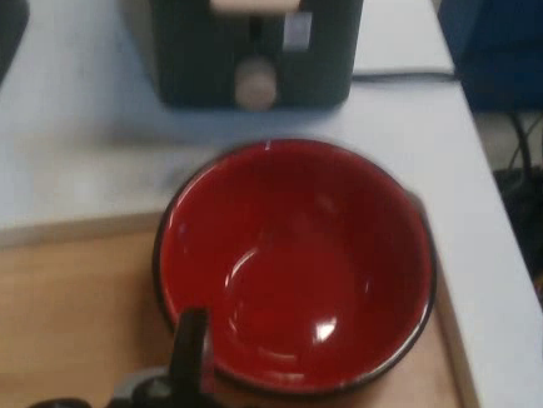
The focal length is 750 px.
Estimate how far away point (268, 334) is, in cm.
44.8
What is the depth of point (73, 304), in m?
0.466
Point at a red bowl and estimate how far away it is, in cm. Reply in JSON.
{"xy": [290, 237], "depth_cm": 47.5}
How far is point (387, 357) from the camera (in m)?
0.388
